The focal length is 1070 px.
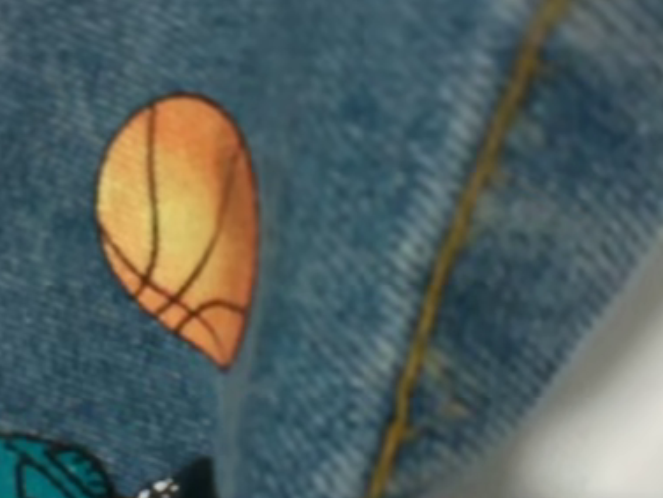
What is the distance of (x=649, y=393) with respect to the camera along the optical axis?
4.43 inches

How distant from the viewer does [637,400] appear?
4.44 inches

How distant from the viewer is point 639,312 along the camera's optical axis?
0.110m

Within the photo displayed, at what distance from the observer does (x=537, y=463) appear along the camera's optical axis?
0.374 ft

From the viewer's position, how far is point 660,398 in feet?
0.370

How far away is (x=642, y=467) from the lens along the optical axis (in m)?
0.114

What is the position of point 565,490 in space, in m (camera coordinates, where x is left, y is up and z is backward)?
(-0.024, -0.025, -0.115)

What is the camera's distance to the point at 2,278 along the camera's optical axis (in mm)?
120

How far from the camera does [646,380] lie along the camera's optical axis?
11.2 cm

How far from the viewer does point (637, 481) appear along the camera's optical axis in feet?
0.377
